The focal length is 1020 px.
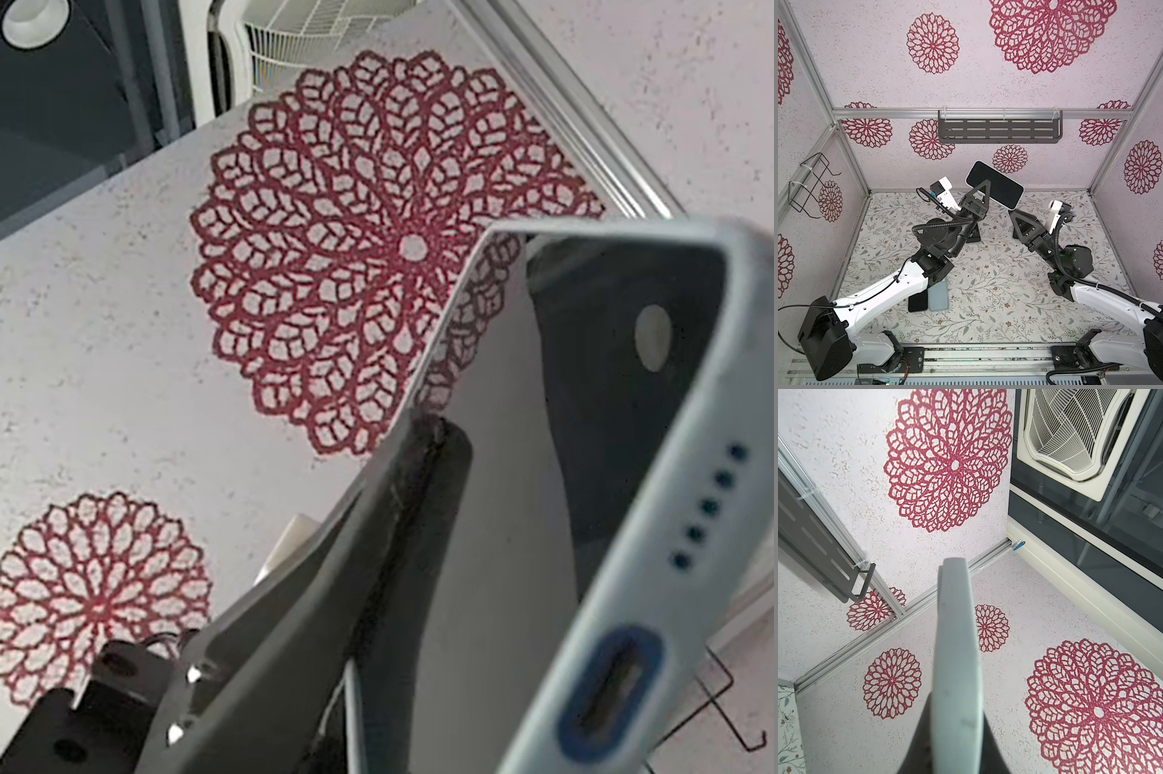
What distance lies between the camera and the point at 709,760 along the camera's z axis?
75.8 cm

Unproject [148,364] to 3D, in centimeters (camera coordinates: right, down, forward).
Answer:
(-19.6, -1.6, 82.9)

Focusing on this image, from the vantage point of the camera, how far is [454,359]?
0.644 ft

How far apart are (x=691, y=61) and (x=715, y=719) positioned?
0.47 meters

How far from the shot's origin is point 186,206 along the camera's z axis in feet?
2.90

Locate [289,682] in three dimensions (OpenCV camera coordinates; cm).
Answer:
(-1.6, 4.4, 16.0)

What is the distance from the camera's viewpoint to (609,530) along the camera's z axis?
0.09 meters

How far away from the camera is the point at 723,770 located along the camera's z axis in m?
0.76

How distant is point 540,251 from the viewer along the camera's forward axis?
16.3 cm

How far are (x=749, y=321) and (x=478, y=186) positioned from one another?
854mm

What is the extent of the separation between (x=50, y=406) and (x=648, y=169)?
21.25 inches

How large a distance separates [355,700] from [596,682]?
0.271 feet

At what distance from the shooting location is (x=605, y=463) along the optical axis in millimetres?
94

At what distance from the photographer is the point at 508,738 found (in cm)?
8.6

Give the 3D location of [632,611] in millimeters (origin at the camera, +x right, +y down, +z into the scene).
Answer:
(19, 17, 81)

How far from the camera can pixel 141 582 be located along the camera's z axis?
30.12 inches
